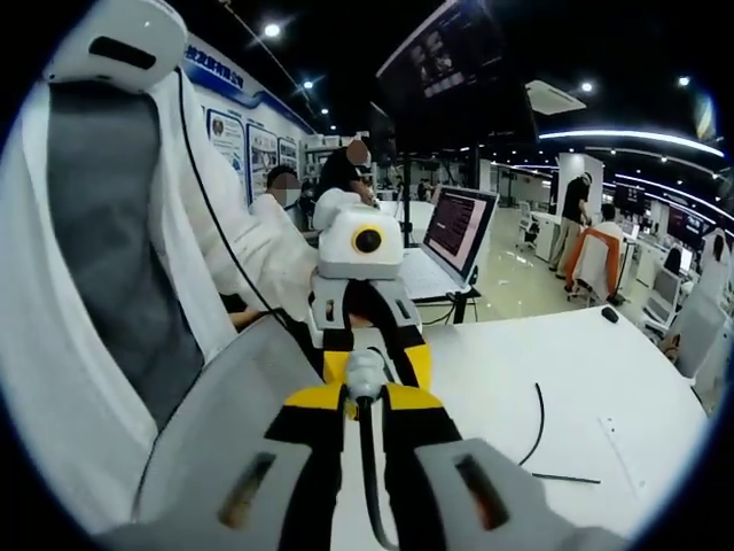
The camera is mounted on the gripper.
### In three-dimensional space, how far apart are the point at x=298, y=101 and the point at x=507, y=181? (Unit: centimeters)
477.7

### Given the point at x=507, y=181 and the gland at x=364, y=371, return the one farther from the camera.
point at x=507, y=181

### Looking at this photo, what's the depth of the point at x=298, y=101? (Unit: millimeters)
3198

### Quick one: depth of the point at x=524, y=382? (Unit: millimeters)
441

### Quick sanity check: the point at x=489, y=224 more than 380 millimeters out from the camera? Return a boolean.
True

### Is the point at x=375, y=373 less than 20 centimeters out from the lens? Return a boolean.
True

